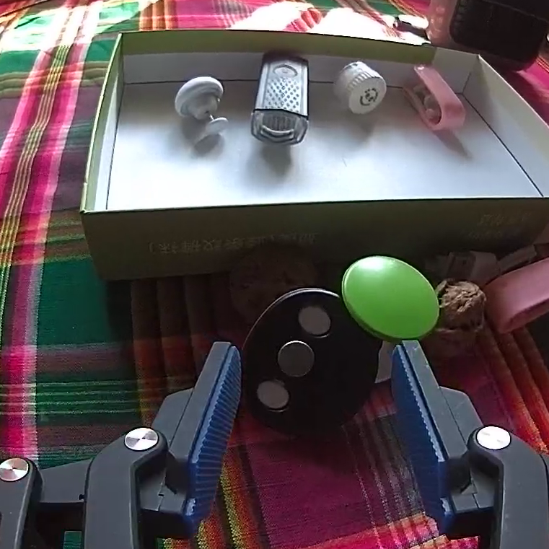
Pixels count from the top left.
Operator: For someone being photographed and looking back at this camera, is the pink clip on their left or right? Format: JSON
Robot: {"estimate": "left"}
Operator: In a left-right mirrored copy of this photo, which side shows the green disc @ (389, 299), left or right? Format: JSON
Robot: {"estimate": "left"}
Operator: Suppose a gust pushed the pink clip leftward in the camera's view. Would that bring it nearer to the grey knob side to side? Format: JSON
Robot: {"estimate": "yes"}
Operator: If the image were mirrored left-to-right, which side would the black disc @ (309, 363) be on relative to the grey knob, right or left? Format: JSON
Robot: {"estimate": "left"}
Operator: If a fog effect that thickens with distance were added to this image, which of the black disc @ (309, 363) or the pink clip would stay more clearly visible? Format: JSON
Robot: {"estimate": "the black disc"}
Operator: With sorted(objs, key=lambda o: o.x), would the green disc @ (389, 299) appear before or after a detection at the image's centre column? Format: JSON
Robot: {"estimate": "after"}
